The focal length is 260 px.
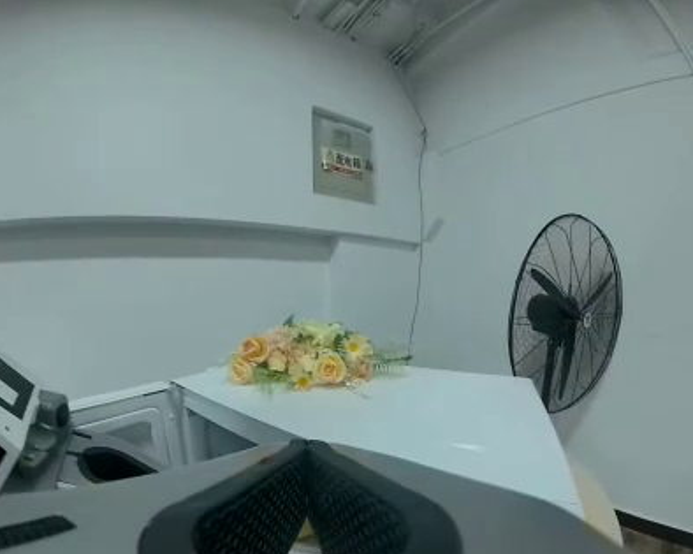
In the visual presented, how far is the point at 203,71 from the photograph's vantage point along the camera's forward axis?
1.08 metres

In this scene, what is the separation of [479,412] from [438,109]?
220.8 cm

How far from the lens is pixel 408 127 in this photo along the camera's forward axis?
194.4cm

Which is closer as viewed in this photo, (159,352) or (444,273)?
(159,352)

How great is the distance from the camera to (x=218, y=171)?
3.711 feet

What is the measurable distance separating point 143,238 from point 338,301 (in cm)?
111.0

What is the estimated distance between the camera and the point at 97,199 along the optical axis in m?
0.81

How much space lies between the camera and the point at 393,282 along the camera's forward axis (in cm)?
179.6

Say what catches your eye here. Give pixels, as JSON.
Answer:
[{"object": "standing fan", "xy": [563, 315]}]

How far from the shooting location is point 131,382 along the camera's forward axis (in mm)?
946

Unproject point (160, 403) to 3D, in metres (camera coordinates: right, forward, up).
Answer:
(-0.244, 0.274, -0.166)

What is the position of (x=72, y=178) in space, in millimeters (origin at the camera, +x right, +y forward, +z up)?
(-1116, 746, 460)

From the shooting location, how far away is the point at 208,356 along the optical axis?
1183mm

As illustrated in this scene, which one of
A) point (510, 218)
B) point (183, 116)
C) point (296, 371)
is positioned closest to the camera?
point (296, 371)

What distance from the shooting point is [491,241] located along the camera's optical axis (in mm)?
1576

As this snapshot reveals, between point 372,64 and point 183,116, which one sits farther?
point 372,64

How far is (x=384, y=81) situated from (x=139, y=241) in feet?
6.56

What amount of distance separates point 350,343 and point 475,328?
5.015 feet
